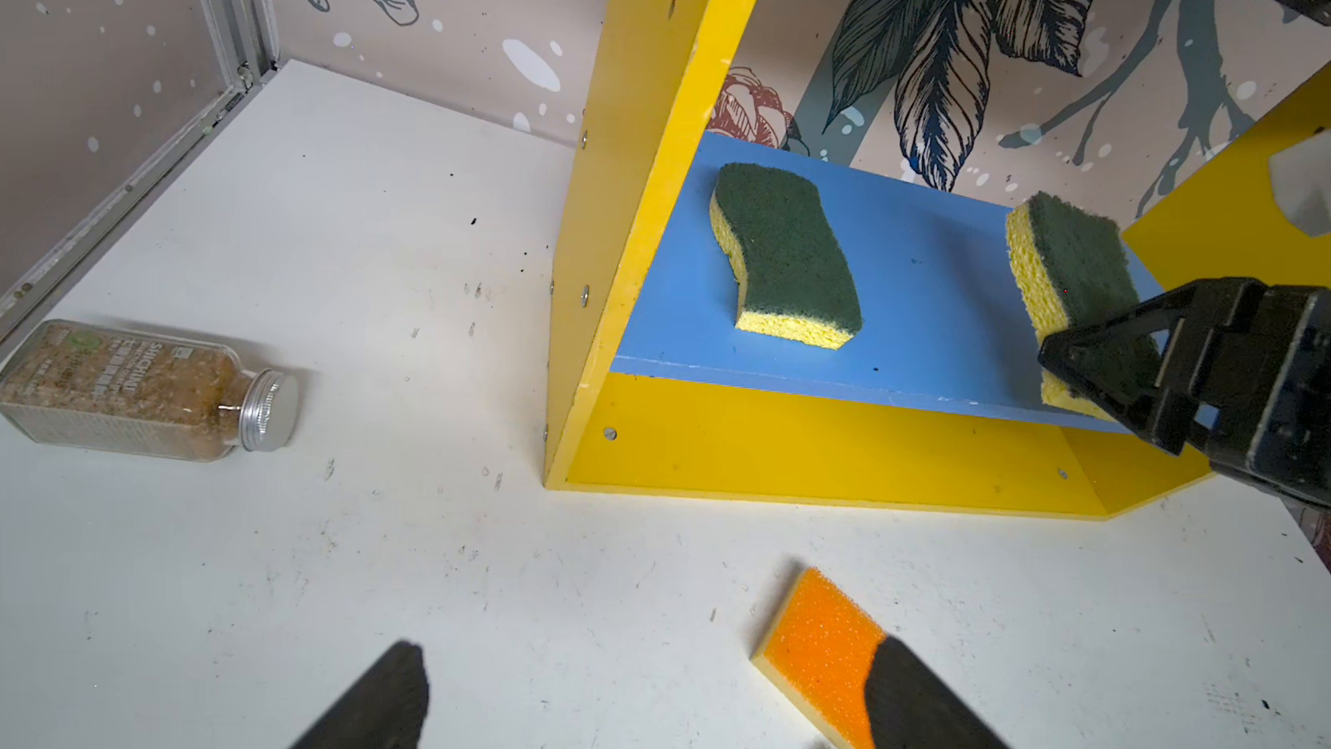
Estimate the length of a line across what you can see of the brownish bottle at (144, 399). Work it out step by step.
Actual size ≈ 6.0 cm
Edges: (136, 454), (154, 334)
Apparent size = √((154 − 136)² + (454 − 334)²) = 121 px
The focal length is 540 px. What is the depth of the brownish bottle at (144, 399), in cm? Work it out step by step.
Distance from the camera = focal length × actual size ÷ apparent size = 540 × 6.0 ÷ 121 = 26.8 cm
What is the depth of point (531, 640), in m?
0.30
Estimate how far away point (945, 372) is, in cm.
31.7
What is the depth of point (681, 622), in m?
0.33
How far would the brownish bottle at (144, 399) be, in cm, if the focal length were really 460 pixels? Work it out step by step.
Distance from the camera = focal length × actual size ÷ apparent size = 460 × 6.0 ÷ 121 = 22.8 cm
